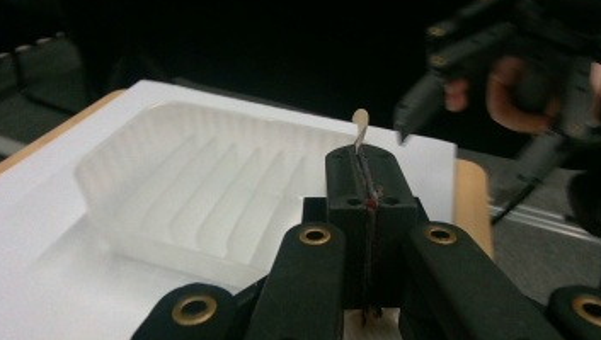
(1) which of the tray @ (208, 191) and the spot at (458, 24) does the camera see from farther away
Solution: tray @ (208, 191)
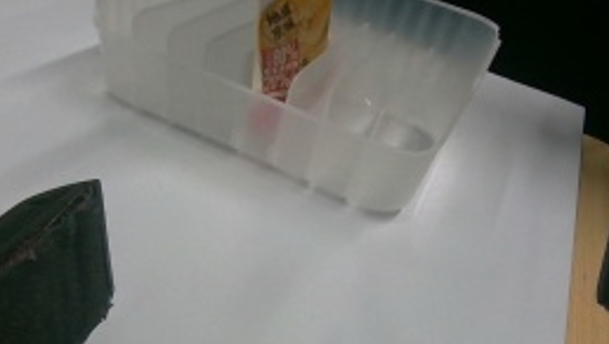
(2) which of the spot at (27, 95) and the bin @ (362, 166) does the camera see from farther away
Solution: spot at (27, 95)
